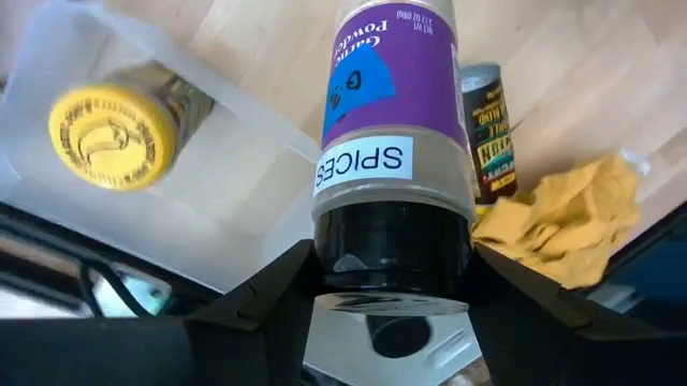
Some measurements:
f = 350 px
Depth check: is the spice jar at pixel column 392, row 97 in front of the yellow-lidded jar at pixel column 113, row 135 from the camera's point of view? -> yes
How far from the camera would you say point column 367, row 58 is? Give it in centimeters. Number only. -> 10.5
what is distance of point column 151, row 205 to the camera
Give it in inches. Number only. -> 11.3
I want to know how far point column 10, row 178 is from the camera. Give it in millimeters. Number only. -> 259
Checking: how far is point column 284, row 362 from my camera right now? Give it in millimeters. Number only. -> 75
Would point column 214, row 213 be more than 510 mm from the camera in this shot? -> no
